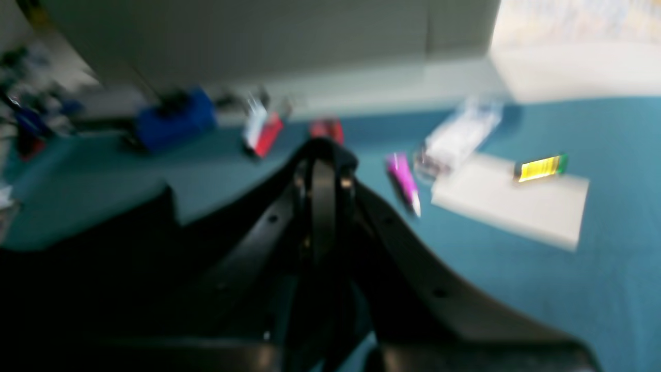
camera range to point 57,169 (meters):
0.459
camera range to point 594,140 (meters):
0.338
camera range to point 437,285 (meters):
0.059
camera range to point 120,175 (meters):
0.428
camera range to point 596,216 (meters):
0.280
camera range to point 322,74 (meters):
0.527
